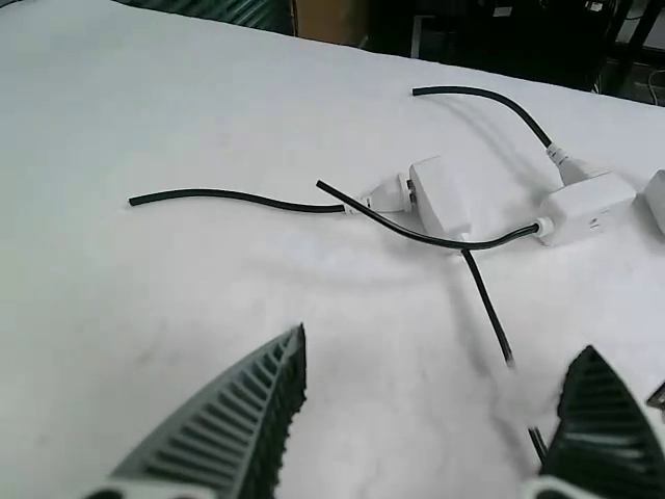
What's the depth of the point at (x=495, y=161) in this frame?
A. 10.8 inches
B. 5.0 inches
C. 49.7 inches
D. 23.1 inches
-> A
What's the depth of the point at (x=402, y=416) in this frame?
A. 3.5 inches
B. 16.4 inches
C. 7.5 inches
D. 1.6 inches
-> C
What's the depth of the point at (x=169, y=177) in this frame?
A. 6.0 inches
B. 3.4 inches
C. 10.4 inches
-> C
